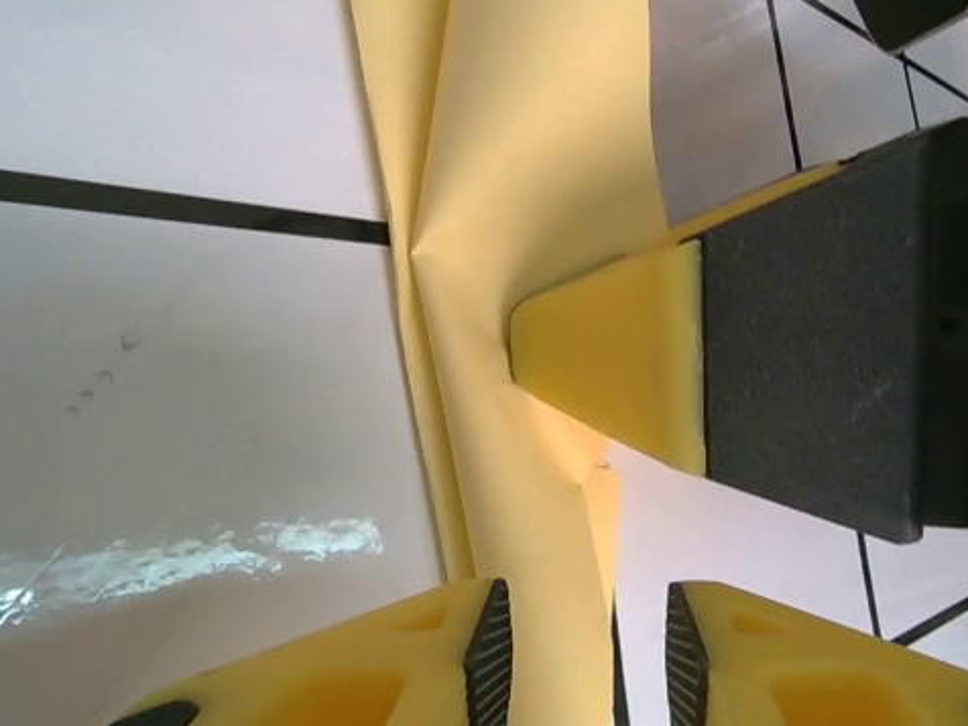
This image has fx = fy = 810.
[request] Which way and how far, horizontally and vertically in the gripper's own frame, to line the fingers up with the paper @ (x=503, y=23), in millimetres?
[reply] Move the gripper 14 millimetres to the left and 58 millimetres up.
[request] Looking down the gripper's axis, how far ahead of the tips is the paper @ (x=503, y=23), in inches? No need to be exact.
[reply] Still 3 inches.
